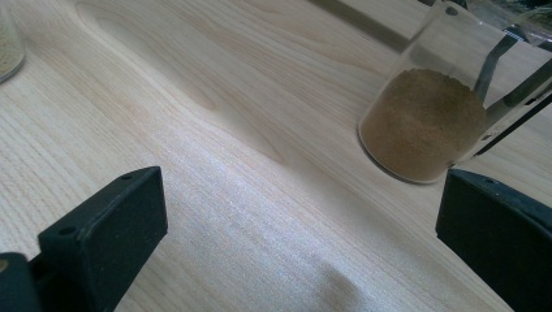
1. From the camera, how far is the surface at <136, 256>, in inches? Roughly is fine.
3 inches or so.
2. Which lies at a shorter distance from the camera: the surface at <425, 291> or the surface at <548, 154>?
The surface at <425, 291> is closer to the camera.
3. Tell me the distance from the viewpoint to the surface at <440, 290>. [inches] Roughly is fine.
Depth: 5 inches.
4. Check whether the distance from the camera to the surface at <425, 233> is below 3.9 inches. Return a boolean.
false
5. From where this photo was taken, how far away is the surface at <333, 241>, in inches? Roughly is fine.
It's 5 inches away.
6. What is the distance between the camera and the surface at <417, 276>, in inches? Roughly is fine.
About 5 inches.
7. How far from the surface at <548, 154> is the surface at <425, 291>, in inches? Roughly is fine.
They're about 7 inches apart.
